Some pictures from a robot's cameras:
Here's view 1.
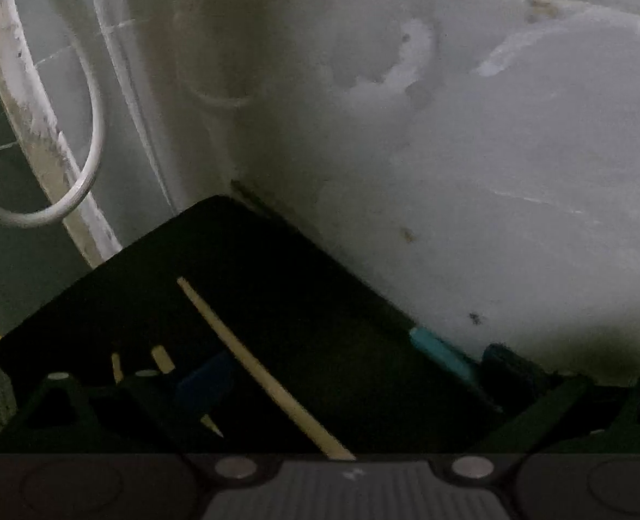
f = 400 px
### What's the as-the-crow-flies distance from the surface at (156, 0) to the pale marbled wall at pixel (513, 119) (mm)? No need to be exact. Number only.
247

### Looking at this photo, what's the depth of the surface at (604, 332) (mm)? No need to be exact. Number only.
97

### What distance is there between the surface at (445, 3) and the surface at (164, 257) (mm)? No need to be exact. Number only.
229

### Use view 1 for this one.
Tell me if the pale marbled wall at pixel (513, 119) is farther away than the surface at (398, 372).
No

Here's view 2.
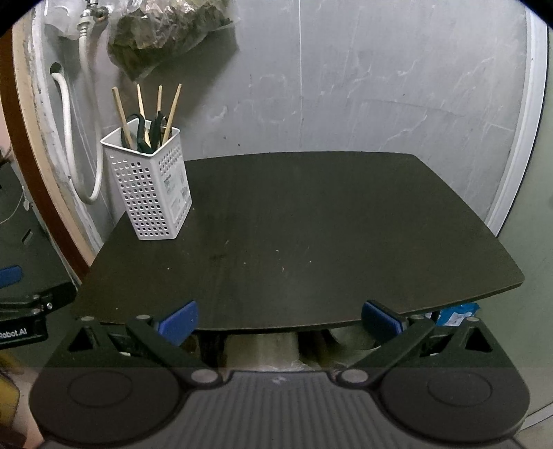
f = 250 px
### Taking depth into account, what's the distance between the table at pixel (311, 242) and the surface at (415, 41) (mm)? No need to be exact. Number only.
570

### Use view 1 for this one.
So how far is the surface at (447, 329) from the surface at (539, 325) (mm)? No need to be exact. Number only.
50

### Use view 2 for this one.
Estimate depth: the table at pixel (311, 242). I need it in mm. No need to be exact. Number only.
358

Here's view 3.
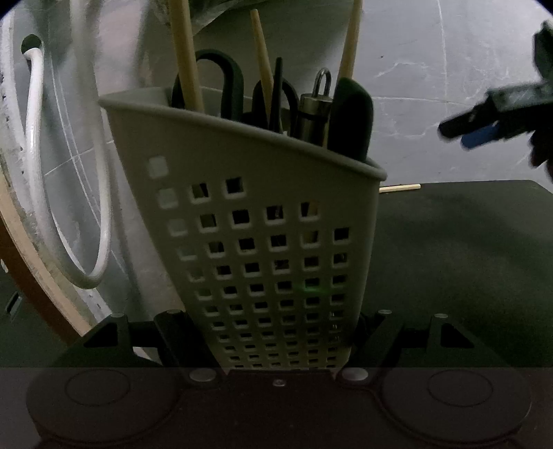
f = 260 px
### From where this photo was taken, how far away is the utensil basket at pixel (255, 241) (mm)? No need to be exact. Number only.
75

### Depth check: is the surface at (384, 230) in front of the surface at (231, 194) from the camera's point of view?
No

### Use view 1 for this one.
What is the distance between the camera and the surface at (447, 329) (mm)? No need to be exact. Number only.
165

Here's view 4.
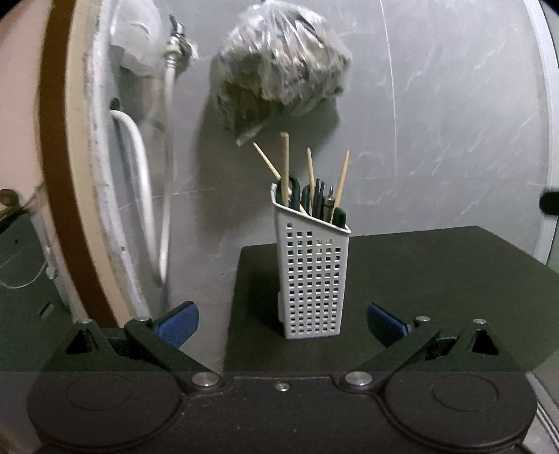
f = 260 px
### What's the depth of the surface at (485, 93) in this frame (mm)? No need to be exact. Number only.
487

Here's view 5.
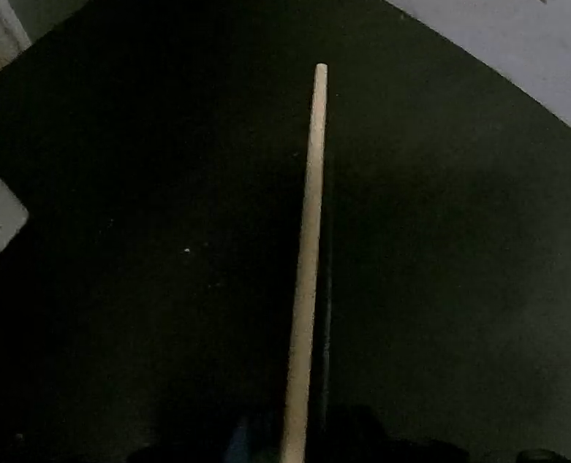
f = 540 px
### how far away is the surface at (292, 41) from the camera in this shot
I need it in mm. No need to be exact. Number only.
237

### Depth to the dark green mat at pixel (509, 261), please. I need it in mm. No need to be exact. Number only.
188

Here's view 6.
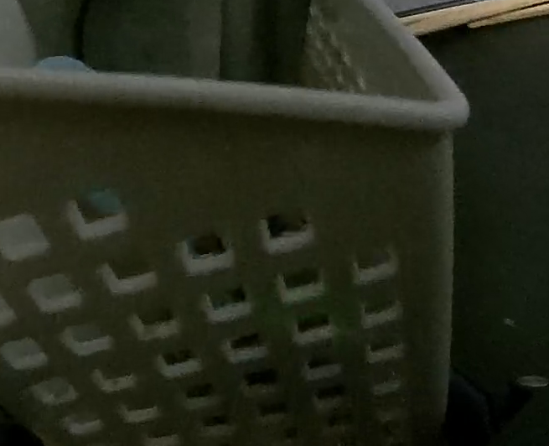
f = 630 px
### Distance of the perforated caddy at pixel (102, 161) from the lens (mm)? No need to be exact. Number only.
65

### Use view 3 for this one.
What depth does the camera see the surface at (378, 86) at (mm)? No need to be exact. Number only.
307

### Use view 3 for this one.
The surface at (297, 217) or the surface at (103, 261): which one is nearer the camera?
surface at (297, 217)

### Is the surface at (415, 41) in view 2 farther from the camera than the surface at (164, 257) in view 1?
Yes

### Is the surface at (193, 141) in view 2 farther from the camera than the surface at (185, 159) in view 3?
Yes

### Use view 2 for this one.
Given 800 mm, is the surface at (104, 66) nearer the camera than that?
Yes

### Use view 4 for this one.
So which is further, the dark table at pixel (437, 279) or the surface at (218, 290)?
surface at (218, 290)

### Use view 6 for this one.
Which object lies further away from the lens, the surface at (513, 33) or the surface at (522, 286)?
surface at (513, 33)

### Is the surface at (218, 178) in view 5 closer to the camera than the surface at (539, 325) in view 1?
No

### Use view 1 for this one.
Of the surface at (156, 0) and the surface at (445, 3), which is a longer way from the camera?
surface at (156, 0)

